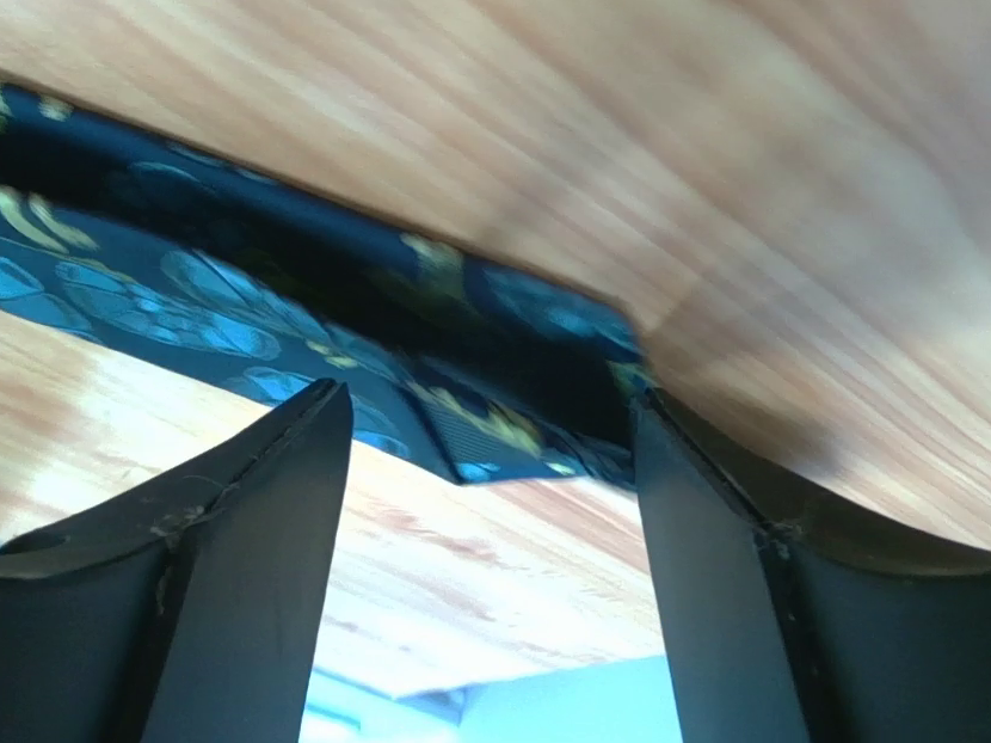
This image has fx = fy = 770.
How far off is the fabric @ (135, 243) from the hand's fingertips? Use cm. Reply in plain English. Close to 7.4 cm.
